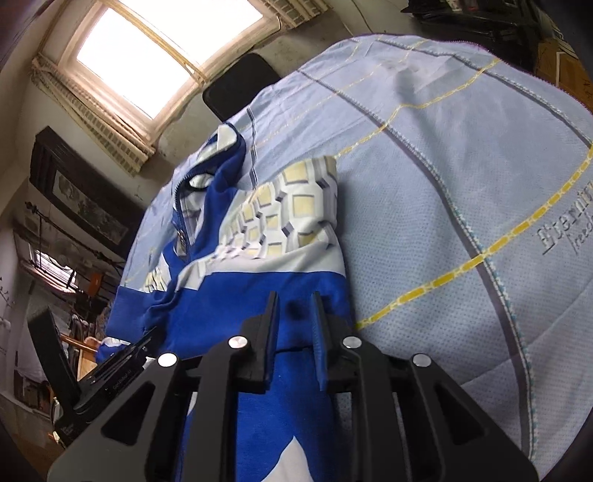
The bed near (x=463, y=167) to point (x=467, y=366), how far?
=> My estimate is 128 mm.
How far apart are point (x=222, y=92) and point (x=206, y=296) in real space, point to point?
=> Straight line: 1308 mm.
Given point (x=350, y=359) and the bed near (x=463, y=167), return the one farther from the camera.
=> I'd go with the bed near (x=463, y=167).
distance from camera to point (x=318, y=164)?
=> It's 163 mm away.
Point (x=206, y=296) — depth?
=> It's 176 mm away.
what depth is point (x=467, y=366) at
=> 75 mm from the camera.
Say how much deeper point (x=222, y=92) sits than point (x=320, y=109).
=> 761 mm.
How far into the scene is point (x=331, y=167), counting from the camera?
=> That's 163 mm.
